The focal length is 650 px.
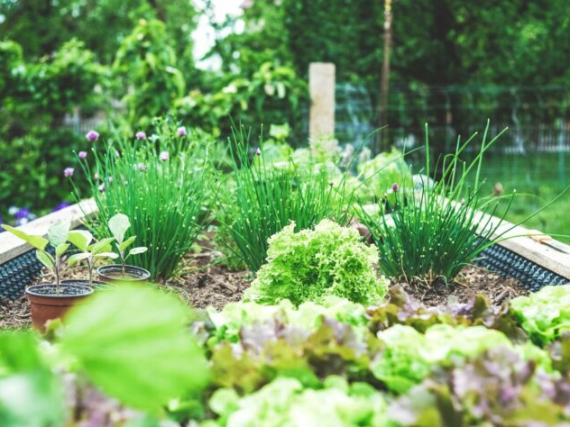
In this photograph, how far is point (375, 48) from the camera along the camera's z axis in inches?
372

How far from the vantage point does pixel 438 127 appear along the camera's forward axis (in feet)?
31.9

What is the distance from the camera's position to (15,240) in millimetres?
2741

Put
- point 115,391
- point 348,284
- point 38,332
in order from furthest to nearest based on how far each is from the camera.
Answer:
1. point 348,284
2. point 38,332
3. point 115,391

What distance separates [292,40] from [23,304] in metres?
7.46

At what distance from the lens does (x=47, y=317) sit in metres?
1.93

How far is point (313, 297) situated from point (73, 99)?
4.29 m

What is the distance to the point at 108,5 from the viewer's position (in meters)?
16.3

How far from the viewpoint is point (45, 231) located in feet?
9.69

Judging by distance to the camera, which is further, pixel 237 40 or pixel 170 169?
pixel 237 40

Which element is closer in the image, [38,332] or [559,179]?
[38,332]

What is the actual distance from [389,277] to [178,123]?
1499 millimetres

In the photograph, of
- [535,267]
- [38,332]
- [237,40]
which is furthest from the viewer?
[237,40]

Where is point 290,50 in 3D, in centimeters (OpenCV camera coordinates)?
(8, -232, 921)

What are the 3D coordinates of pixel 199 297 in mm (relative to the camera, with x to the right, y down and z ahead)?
(-327, 323, 2474)

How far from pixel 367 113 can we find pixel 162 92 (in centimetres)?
301

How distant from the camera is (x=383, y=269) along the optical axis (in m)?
2.55

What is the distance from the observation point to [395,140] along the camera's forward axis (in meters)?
8.68

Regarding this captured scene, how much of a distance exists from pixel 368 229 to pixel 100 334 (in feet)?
6.13

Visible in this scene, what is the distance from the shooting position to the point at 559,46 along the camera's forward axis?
9725 millimetres

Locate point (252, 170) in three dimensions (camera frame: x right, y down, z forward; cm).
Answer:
(-13, -17, 261)

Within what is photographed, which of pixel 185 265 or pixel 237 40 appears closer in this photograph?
pixel 185 265

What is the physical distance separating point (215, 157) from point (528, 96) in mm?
8364
